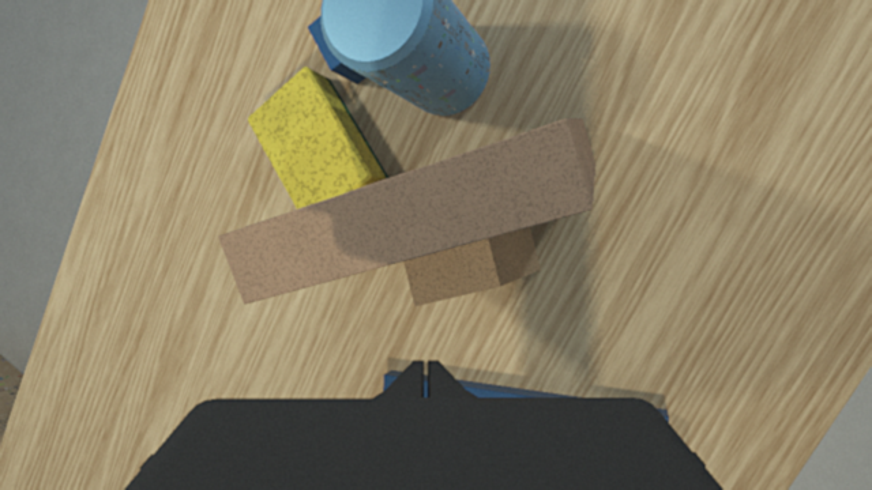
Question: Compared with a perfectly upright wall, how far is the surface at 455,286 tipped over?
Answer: 90°.

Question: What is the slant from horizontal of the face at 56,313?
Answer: 0°.

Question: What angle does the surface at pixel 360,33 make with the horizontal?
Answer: 0°.

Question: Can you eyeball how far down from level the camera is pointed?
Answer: 70°.

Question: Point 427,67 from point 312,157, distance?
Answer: 134 millimeters.

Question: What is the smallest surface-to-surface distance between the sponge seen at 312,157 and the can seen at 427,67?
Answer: 48 millimeters.

